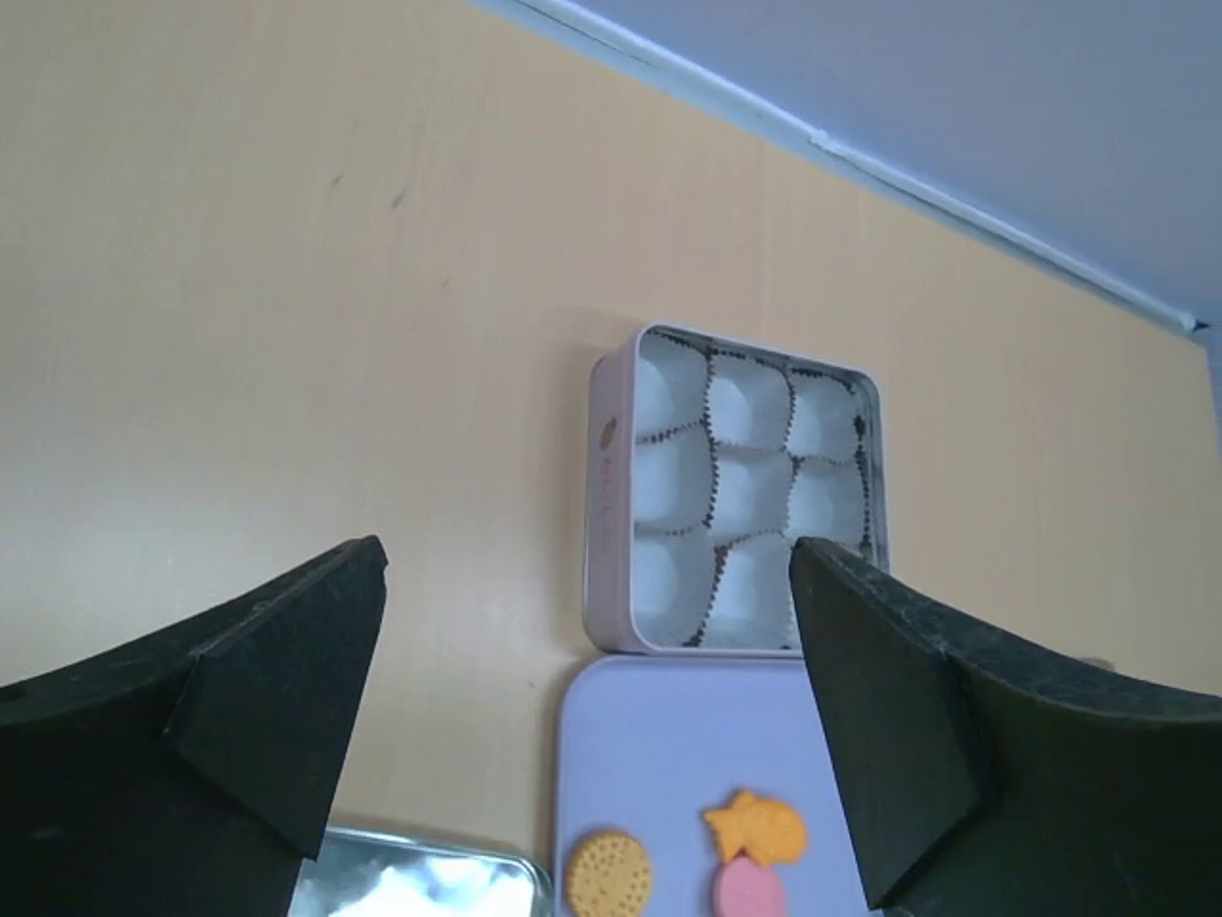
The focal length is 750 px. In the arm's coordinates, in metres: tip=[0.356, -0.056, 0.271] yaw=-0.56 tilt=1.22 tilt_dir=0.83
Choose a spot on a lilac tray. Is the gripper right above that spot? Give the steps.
Lilac tray: pixel (663, 736)
Where the gripper would land: (370, 635)
Error right in the picture ≈ 0.167 m
Error up in the picture ≈ -0.052 m
Picture right, in the arm's axes = (cos(yaw), sin(yaw)) = (cos(-0.56), sin(-0.56)) = (0.847, -0.531)
Picture up, in the arm's axes = (-sin(yaw), cos(yaw)) = (0.531, 0.847)
Move = error right * picture right + error up * picture up = 0.167 * (0.847, -0.531) + (-0.052) * (0.531, 0.847) = (0.114, -0.133) m
Goal = tip + move = (0.356, -0.056) + (0.114, -0.133) = (0.470, -0.189) m
Distance to move = sqrt(0.114^2 + (-0.133)^2) = 0.175 m
Lined up (within 0.02 m)? 0.175 >= 0.02, so no
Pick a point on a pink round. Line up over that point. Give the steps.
Pink round: pixel (749, 889)
Where the gripper would land: (370, 635)
Error right in the picture ≈ 0.214 m
Error up in the picture ≈ -0.135 m
Picture right, in the arm's axes = (cos(yaw), sin(yaw)) = (cos(-0.56), sin(-0.56)) = (0.847, -0.531)
Picture up, in the arm's axes = (-sin(yaw), cos(yaw)) = (0.531, 0.847)
Move = error right * picture right + error up * picture up = 0.214 * (0.847, -0.531) + (-0.135) * (0.531, 0.847) = (0.110, -0.228) m
Goal = tip + move = (0.356, -0.056) + (0.110, -0.228) = (0.466, -0.284) m
Distance to move = sqrt(0.110^2 + (-0.228)^2) = 0.253 m
Lined up before moving (within 0.02 m)? 0.253 >= 0.02, so no
